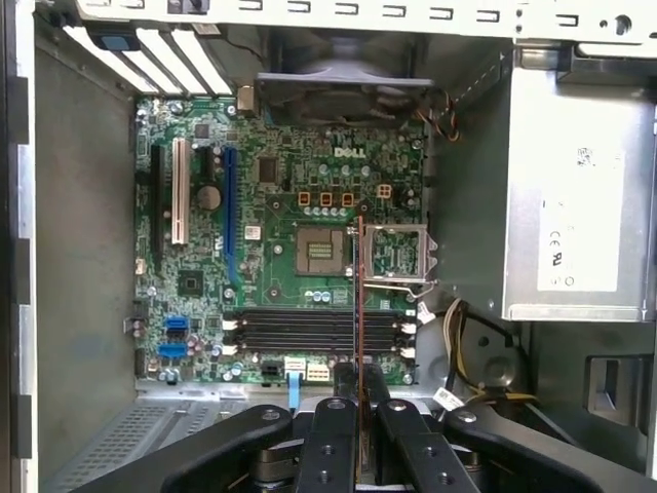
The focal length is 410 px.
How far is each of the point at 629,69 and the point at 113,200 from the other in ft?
1.11

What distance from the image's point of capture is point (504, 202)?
21.1cm

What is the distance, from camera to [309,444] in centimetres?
9.2

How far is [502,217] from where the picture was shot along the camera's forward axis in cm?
21.3

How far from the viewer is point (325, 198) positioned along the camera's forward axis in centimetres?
34.1

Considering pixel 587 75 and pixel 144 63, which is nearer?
pixel 587 75

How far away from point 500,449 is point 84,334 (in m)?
0.28

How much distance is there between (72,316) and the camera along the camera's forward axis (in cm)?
26.8

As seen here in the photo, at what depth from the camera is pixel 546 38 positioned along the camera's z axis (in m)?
0.19

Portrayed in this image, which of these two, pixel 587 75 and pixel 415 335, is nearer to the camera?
pixel 587 75

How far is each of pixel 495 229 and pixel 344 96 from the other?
0.11 metres

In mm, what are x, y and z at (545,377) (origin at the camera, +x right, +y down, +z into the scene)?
(180, 105, 335)

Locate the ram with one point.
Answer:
(359, 309)

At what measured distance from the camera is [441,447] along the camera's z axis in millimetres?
91

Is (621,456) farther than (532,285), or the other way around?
(621,456)

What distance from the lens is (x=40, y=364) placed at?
0.24 m

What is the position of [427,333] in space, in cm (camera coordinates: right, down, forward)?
(8.9, 7.4, 36.5)

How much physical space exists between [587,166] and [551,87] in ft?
0.15
